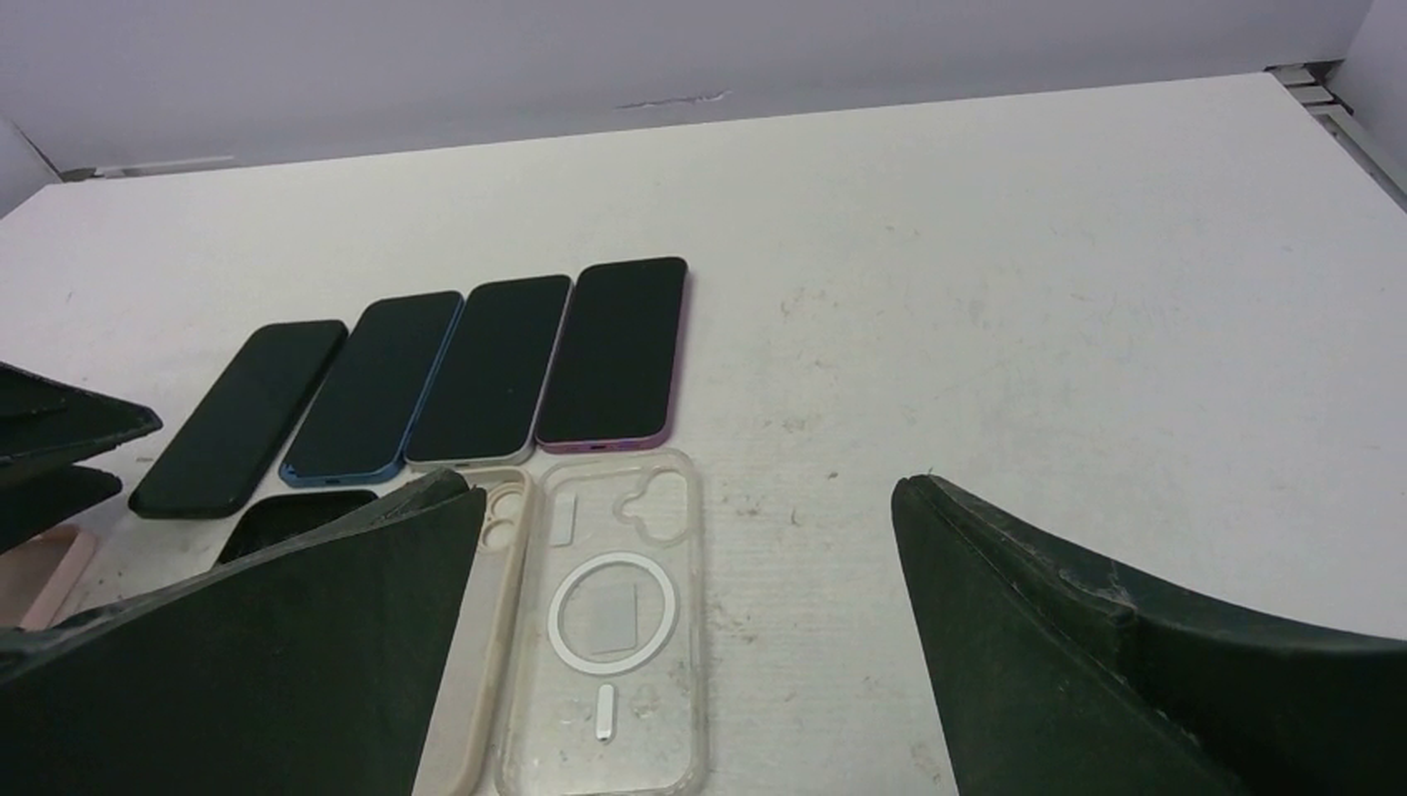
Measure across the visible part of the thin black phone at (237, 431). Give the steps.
Physical size ≈ 14.9 cm
Endpoints: (175, 516), (320, 320)
Size in the image = √((320 − 175)² + (516 − 320)²) = 244 px
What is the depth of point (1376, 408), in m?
0.311
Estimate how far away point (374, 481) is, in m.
0.373
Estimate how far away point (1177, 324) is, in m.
0.363
